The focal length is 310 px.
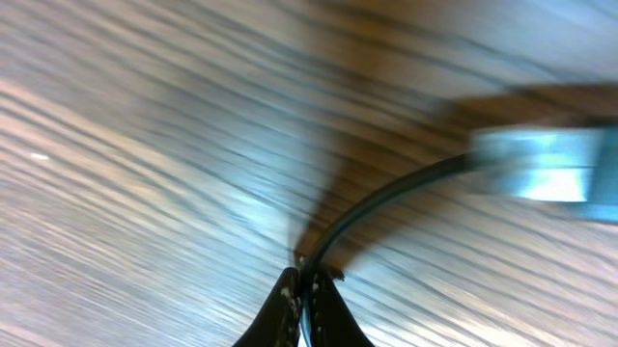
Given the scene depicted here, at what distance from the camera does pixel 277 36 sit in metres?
0.07

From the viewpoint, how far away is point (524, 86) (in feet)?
0.20

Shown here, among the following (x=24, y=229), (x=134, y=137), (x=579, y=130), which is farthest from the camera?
(x=24, y=229)

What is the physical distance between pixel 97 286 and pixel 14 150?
0.07m

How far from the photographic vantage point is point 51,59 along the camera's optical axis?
8.0 centimetres

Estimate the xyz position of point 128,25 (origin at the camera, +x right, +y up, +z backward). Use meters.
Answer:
(-0.041, 0.034, -0.071)

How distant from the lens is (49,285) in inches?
5.73

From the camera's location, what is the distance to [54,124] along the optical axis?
0.300 ft

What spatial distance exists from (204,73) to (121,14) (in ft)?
0.07

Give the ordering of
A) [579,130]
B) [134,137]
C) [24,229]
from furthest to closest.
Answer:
[24,229] > [134,137] > [579,130]

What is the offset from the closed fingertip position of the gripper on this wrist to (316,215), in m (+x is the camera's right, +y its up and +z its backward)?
(0.003, 0.022, 0.007)

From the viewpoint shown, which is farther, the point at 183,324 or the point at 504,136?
the point at 183,324

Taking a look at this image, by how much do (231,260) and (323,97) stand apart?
0.07 metres

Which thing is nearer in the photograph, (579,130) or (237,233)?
(579,130)

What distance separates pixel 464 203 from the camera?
76mm

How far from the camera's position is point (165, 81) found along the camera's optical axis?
0.250 ft

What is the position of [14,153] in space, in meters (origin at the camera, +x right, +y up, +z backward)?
(-0.097, 0.007, -0.102)

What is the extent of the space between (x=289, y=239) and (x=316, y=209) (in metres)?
0.01

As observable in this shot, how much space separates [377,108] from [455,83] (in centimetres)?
1.6

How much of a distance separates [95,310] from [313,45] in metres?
0.16

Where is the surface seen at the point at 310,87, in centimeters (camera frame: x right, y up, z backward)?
(0.0, 1.9, -6.9)

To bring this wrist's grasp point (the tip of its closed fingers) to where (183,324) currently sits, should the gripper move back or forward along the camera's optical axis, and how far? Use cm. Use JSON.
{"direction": "forward", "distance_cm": 4.1}

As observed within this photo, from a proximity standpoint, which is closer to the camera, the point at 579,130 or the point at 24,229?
the point at 579,130

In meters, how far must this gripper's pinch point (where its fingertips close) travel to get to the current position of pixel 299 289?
0.003

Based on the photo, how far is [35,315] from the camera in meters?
0.17

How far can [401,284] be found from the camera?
0.312ft

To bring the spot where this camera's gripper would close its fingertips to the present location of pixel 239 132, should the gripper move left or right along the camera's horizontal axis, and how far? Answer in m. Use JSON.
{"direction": "left", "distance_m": 0.017}
